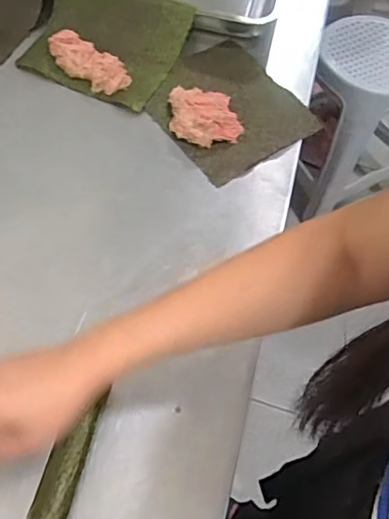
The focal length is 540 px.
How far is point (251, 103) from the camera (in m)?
0.680
